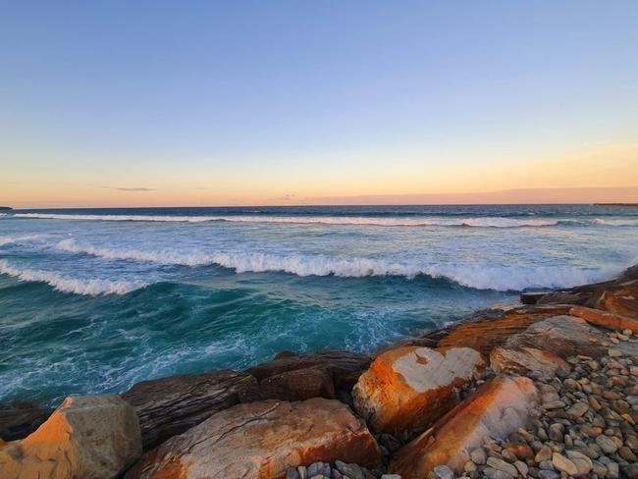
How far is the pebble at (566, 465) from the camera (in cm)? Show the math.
Edge pixels: (552, 456), (577, 473)
True size: about 22.6 cm
Size in the image = sqrt((577 - 552)^2 + (473 - 456)^2) = 30 px
Focal length: about 300 px
Depth = focal length * true size / size in the image = 300 * 22.6 / 30 = 226.0 cm
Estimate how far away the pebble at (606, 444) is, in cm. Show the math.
Edge pixels: (599, 435), (614, 453)
True size: about 18.7 cm
Size in the image = sqrt((614 - 599)^2 + (453 - 435)^2) = 23 px
Depth = focal length * true size / size in the image = 300 * 18.7 / 23 = 243.9 cm
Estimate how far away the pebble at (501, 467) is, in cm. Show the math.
Edge pixels: (487, 465), (518, 474)
True size: about 24.7 cm
Size in the image = sqrt((518 - 487)^2 + (474 - 465)^2) = 32 px
Depth = focal length * true size / size in the image = 300 * 24.7 / 32 = 231.6 cm
